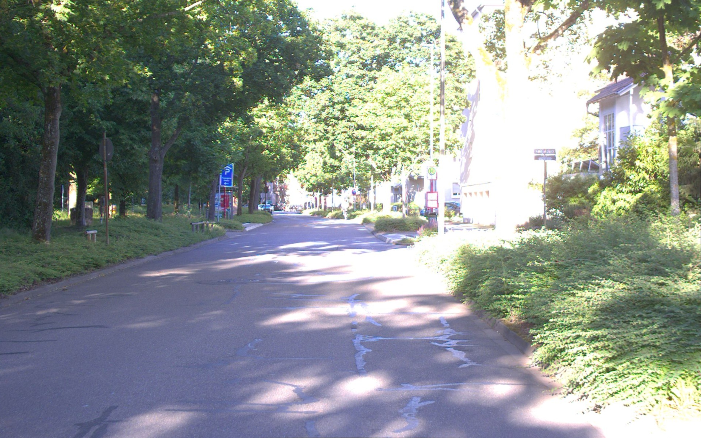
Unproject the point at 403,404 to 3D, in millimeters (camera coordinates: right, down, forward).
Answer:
(425, 1453, 9616)

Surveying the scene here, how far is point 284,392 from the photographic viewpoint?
399 inches

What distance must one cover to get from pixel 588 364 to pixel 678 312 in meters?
1.31

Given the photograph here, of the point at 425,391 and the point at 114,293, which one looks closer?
the point at 425,391

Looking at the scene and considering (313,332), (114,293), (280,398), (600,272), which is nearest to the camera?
(280,398)

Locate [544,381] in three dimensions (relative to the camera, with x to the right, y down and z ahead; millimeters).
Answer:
(1750, 1475, 11139)

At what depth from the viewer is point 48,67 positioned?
27759 millimetres

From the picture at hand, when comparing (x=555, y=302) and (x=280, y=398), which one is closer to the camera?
(x=280, y=398)

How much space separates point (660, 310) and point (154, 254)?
2602 centimetres

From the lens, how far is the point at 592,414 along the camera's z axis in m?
9.21

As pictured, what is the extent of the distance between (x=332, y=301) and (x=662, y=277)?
905 centimetres

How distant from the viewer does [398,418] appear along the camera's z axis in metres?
9.00

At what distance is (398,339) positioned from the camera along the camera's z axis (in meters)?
14.1

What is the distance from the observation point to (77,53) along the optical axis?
1224 inches

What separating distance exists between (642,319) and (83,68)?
21.5 metres

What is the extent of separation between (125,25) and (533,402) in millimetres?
20767

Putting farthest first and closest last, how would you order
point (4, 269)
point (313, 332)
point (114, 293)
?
1. point (114, 293)
2. point (4, 269)
3. point (313, 332)

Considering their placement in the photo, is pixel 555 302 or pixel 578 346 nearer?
pixel 578 346

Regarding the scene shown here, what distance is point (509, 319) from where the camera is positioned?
15.2 meters

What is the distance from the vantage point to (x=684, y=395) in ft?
27.9

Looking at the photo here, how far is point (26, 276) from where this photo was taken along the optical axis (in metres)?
20.9

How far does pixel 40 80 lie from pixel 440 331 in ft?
57.2

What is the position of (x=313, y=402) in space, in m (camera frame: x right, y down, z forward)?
(-0.27, 1.42, 9.57)
